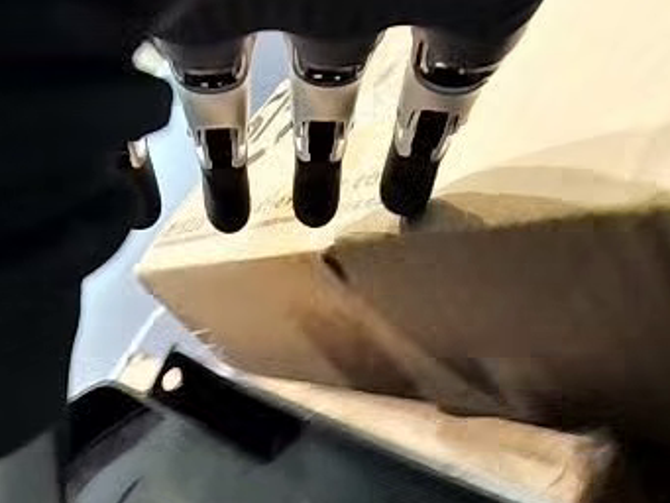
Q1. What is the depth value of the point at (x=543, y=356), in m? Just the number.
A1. 0.132

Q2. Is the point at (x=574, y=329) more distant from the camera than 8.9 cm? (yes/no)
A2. Yes.

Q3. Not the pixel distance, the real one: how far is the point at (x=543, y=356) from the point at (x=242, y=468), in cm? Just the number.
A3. 7.8

